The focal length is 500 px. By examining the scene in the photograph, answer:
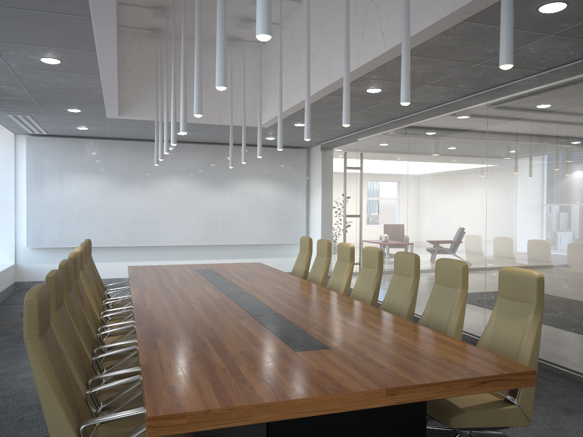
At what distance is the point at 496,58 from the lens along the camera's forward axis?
5402 millimetres

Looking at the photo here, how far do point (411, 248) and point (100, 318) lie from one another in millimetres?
5226

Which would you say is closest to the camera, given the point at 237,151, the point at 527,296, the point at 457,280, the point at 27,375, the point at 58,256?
the point at 527,296

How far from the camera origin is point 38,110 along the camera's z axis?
8500mm

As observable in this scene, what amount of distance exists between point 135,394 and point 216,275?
12.9 feet

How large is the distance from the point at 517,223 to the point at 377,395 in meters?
4.42

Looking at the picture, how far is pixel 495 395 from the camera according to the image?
13.1ft

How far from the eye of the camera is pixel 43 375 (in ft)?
9.07

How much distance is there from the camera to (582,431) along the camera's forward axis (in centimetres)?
429

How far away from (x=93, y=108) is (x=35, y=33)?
3.63 meters

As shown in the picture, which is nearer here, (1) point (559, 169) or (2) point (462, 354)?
(2) point (462, 354)

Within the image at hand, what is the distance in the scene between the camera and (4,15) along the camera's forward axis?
430 centimetres

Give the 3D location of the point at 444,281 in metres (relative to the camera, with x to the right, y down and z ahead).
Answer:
(1.47, 0.61, 4.87)

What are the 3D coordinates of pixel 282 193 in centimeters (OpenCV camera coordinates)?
(-24, -64, 1308)

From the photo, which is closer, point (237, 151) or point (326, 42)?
point (326, 42)

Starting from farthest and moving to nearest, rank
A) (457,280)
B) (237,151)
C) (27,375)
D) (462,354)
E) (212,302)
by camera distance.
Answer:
(237,151) > (27,375) > (212,302) > (457,280) > (462,354)

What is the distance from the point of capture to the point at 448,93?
7016mm

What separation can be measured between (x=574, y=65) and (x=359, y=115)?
12.2 ft

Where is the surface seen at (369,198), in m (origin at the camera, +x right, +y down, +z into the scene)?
(1.56, -0.41, 10.15)

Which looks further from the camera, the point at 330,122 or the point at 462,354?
the point at 330,122

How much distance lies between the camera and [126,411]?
288 cm

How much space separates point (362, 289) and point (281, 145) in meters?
2.09

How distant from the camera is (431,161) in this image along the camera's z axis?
8.10m
